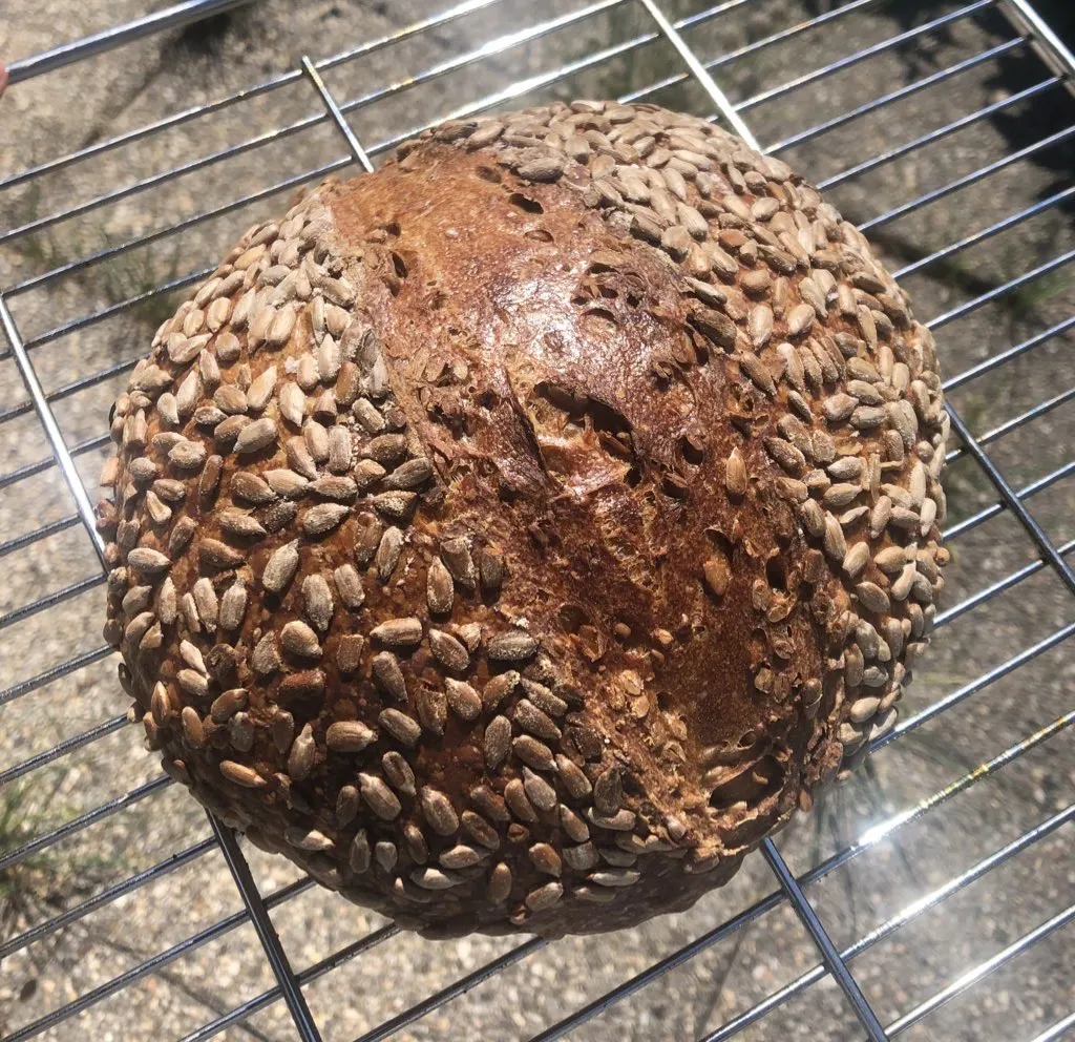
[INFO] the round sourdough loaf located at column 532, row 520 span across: 0.20 meters
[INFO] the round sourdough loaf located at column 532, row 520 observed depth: 0.35 meters
